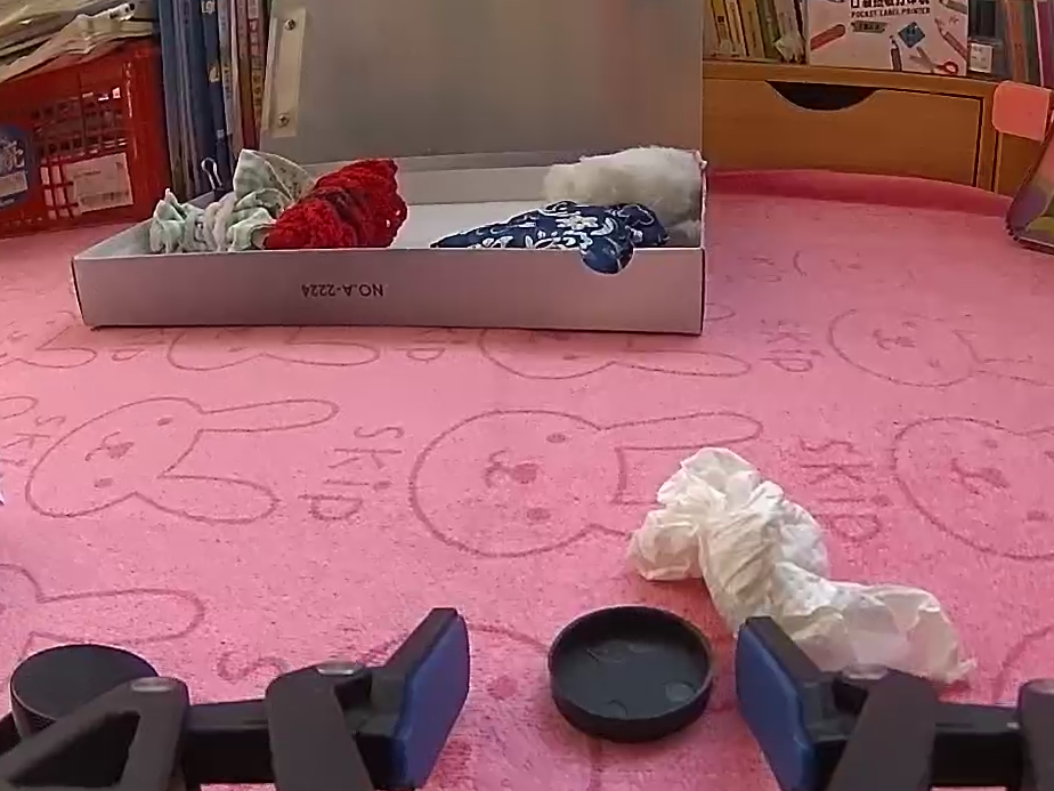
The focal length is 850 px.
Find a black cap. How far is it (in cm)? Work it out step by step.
Location: (630, 670)
Opposite edges: (549, 681), (712, 668)
Apparent size = √((712 − 549)² + (681 − 668)²) = 164 px
True size ≈ 3.3 cm
Depth = focal length × true size ÷ apparent size = 850 × 3.3 ÷ 164 = 17.1 cm
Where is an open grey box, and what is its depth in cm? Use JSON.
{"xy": [390, 293], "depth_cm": 33.7}
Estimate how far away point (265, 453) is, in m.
0.252
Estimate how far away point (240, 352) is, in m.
0.327
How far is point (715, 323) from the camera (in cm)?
34.7
